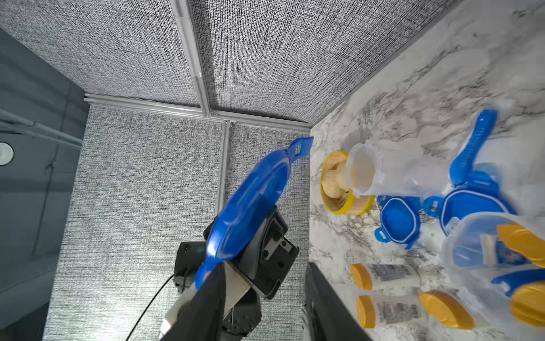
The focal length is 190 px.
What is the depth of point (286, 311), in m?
0.82
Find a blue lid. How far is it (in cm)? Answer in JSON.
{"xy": [400, 219], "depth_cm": 39.1}
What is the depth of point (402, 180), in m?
0.29
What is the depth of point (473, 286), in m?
0.17
